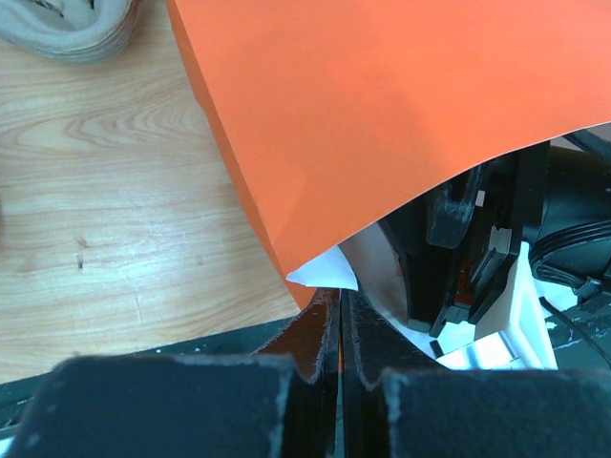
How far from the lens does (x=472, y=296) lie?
0.515 feet

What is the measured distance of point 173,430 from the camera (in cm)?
3.1

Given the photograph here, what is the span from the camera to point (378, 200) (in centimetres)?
10.1

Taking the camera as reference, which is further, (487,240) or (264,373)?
(487,240)

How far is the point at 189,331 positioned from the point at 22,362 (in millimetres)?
113

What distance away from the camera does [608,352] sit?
42.5cm

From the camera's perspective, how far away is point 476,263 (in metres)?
0.147

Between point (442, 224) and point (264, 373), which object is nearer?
point (264, 373)

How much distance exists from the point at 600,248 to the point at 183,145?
0.279 m

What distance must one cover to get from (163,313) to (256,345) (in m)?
0.078

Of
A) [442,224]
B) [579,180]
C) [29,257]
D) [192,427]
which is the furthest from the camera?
[29,257]

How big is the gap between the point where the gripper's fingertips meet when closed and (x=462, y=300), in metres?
0.052

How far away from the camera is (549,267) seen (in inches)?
6.11

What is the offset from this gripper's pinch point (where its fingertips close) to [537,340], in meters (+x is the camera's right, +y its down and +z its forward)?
(0.060, 0.016, -0.026)

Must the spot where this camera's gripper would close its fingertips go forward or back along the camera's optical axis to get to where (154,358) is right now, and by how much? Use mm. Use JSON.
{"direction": "back", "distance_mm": 113}

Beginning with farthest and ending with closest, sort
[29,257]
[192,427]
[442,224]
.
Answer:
[29,257] → [442,224] → [192,427]

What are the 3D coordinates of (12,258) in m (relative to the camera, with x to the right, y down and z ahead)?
(-0.201, 0.020, 0.304)

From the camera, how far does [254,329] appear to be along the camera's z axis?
34.8cm

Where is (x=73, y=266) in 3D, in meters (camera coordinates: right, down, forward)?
(-0.166, 0.027, 0.312)

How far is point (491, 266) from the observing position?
0.460 ft

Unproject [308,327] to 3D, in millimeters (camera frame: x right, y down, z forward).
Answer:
(1, 22, 94)

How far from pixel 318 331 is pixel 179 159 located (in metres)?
0.263

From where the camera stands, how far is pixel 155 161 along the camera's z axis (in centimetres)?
31.9

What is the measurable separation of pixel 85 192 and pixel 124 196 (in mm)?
26

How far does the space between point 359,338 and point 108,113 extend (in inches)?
11.46

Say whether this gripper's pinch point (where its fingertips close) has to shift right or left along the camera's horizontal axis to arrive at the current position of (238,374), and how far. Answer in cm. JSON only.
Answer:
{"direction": "left", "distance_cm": 1.9}

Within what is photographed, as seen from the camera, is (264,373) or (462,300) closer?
(264,373)
